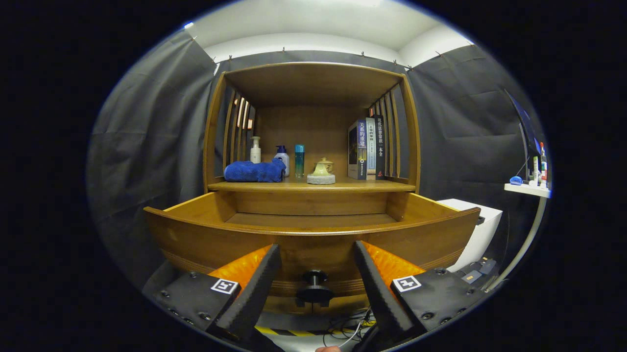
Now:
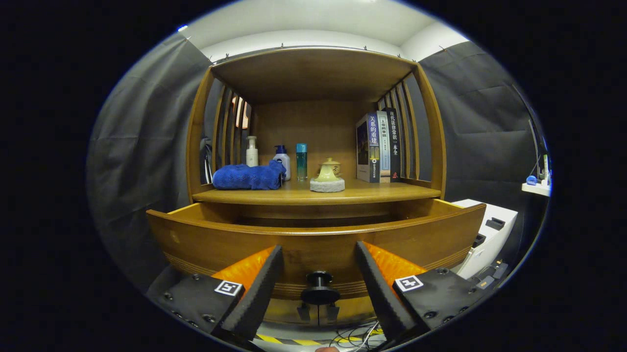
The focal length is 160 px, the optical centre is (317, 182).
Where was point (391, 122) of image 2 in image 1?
[378, 128]
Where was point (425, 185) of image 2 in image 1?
[403, 182]
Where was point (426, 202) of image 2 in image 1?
[404, 195]
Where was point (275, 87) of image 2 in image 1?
[278, 94]
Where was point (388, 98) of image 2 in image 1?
[377, 105]
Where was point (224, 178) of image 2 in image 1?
[235, 172]
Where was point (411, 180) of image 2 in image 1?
[393, 178]
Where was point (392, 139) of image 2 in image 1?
[378, 142]
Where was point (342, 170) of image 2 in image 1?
[335, 169]
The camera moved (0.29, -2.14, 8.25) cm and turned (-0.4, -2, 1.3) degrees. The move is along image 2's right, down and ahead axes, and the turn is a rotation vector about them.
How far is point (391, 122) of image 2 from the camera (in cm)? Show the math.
Match in image 1: (378, 128)
Lens distortion: too large to triangulate
Depth by eye ≈ 44.2 cm
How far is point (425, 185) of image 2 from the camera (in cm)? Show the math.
Match in image 1: (403, 182)
Lens distortion: too large to triangulate
Depth by eye ≈ 33.9 cm
